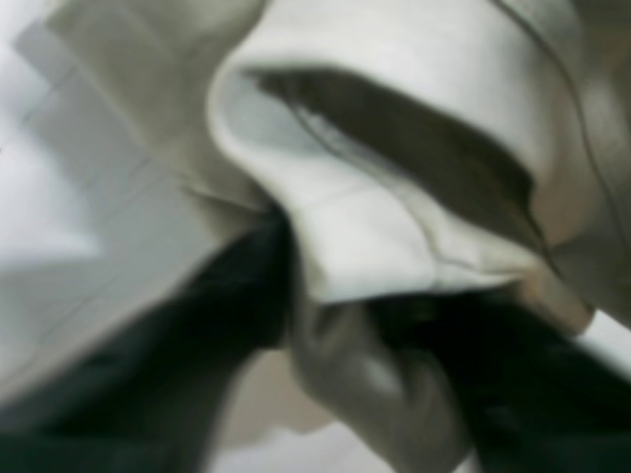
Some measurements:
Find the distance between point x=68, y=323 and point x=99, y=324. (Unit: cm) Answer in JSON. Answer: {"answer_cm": 0.8}
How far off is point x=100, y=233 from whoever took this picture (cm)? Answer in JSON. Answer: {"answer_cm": 10.7}
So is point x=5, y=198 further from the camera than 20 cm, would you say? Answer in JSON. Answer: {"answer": false}
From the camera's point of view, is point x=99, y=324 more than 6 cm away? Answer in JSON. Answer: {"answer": true}
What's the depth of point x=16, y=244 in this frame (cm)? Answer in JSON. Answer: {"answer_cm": 10.2}
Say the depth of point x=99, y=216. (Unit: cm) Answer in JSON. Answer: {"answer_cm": 10.6}
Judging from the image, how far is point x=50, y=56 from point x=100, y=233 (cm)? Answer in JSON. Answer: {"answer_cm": 4.8}
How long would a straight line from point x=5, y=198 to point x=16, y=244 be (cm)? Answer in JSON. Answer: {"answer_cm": 1.2}
